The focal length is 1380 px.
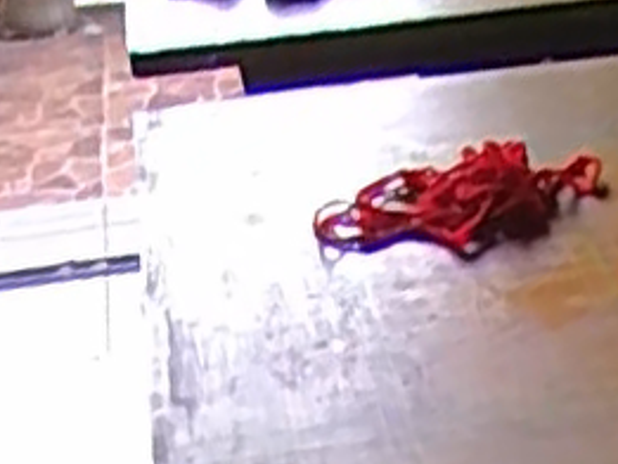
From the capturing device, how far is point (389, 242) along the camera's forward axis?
0.619 m

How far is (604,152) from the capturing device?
0.661m

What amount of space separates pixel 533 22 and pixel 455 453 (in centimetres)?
38.2

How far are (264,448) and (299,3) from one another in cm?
45.5

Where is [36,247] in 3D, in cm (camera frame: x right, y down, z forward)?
(-45.6, 2.6, 230.4)

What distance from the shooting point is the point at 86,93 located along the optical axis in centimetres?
291.1

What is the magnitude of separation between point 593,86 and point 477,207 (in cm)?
15.6

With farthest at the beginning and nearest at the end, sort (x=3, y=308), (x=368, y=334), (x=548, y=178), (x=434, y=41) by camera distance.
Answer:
(x=3, y=308), (x=434, y=41), (x=548, y=178), (x=368, y=334)

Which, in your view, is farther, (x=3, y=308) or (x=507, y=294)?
(x=3, y=308)

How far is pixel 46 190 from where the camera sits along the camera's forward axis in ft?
8.275

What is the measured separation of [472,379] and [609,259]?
0.329 feet

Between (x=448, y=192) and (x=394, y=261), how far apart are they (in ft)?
0.157

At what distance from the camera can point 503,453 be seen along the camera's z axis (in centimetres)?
49.4

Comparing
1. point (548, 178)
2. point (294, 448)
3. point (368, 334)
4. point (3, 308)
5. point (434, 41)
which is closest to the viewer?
point (294, 448)

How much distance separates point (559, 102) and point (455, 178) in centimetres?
10.7

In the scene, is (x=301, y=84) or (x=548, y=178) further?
(x=301, y=84)

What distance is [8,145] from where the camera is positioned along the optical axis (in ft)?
8.456

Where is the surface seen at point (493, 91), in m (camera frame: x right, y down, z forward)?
(0.100, -0.076, 0.740)

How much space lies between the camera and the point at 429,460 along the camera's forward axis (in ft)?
1.620

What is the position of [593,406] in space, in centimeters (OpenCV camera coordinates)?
(10.5, 6.4, 51.1)

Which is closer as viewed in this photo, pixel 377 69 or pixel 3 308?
pixel 377 69

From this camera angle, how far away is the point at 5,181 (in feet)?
8.430

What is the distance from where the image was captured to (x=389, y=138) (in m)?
0.900
